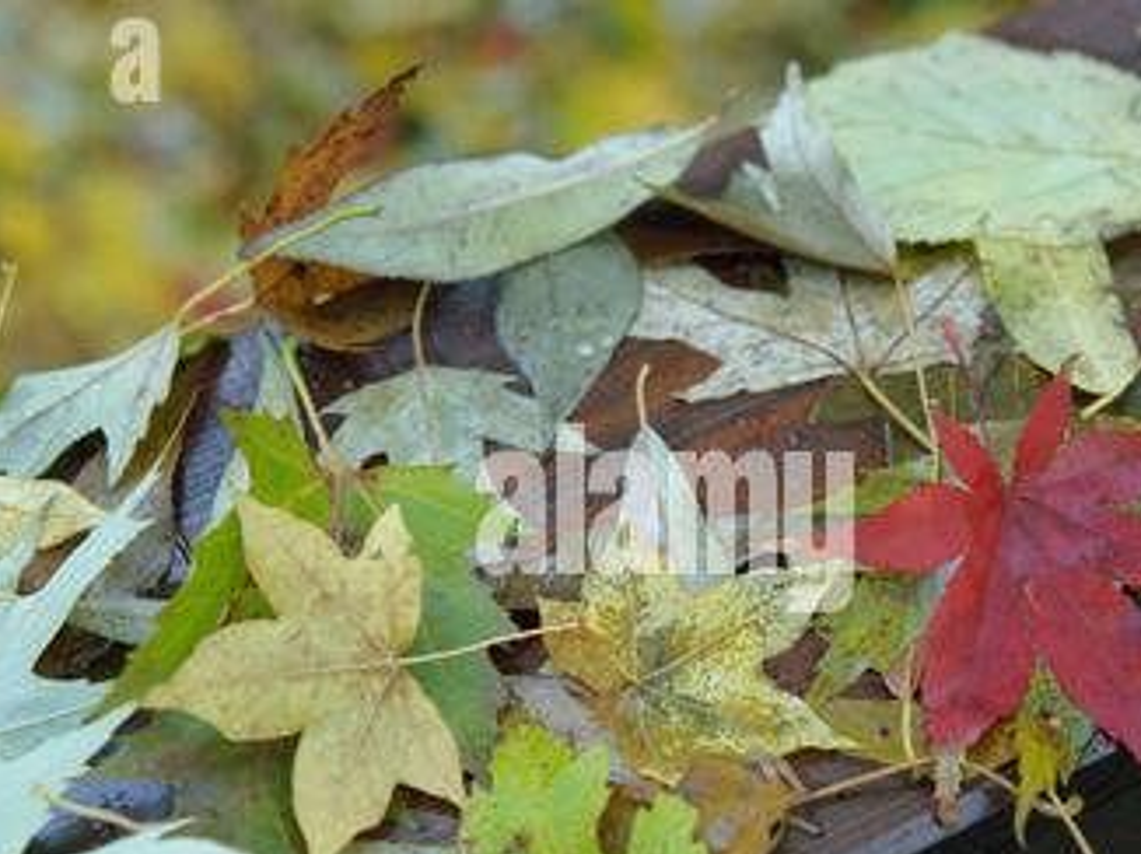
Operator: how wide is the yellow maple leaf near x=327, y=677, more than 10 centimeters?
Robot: Nope
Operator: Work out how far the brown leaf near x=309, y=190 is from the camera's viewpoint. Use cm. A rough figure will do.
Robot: 49
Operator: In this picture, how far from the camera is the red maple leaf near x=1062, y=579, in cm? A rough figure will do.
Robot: 43
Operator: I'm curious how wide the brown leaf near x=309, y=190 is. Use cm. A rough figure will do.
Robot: 3
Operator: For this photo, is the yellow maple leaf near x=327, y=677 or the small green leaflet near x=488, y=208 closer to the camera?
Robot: yellow maple leaf
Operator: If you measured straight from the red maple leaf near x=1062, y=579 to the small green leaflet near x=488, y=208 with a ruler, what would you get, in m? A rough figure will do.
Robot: 0.13
